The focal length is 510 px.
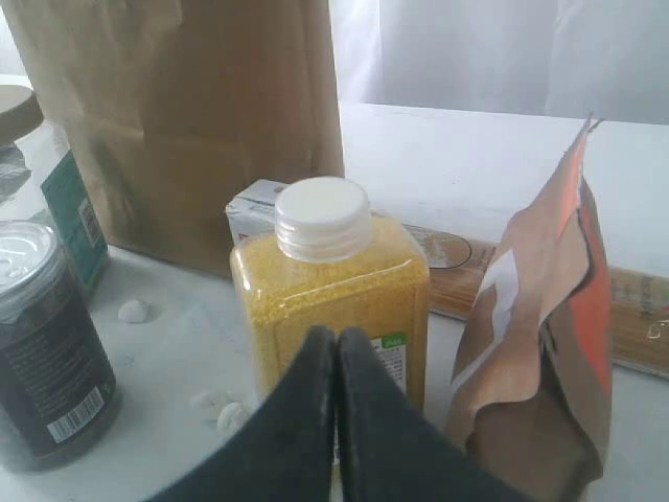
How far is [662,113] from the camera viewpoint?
2.184 feet

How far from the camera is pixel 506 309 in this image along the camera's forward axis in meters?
0.224

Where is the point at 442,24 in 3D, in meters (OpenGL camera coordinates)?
(0.153, 0.284, -0.724)

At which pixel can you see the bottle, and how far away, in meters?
(332, 288), 0.212 meters

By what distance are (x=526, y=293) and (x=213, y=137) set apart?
213 mm

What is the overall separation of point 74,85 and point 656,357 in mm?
422

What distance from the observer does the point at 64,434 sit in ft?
0.948

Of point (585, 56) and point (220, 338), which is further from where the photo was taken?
point (585, 56)

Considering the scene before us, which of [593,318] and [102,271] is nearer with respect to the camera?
[593,318]

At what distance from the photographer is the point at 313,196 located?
0.219m

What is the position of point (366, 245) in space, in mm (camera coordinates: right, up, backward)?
(14, -7, -217)

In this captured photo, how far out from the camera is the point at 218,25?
30.6cm

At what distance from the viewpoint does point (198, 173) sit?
34.2 cm

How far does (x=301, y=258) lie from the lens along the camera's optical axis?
0.212 meters

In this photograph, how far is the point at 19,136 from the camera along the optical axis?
325 millimetres

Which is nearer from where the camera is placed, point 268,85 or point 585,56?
point 268,85

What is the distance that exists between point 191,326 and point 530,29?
574mm

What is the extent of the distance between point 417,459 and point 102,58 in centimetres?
33.6
